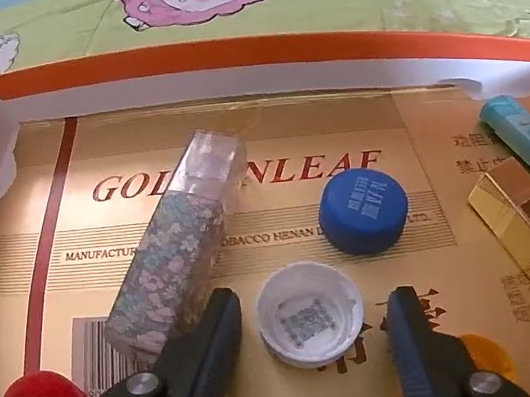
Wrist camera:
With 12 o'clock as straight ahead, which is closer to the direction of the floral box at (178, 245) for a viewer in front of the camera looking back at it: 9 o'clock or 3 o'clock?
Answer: 3 o'clock
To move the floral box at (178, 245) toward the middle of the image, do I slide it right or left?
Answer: right
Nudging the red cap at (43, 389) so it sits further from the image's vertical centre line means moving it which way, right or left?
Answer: left
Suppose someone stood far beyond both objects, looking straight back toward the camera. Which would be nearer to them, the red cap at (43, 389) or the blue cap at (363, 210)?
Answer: the blue cap
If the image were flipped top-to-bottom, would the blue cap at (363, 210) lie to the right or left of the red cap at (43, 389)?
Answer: right
